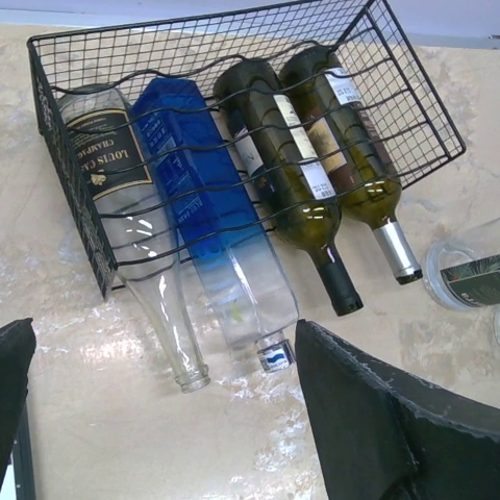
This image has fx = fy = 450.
- Determine whether the blue bottle at [241, 273] is within 500 millimetres of the end-effector fingertips.
A) No
B) Yes
- B) Yes
- is the wine bottle at [105, 148] more right than the gripper fingers
A) No
B) Yes
- A) No
- Approach-axis distance from fingertips to the wine bottle at [105, 148], please.
A) 533 millimetres
B) 126 millimetres
C) 260 millimetres
D) 61 millimetres
- C) 260 millimetres
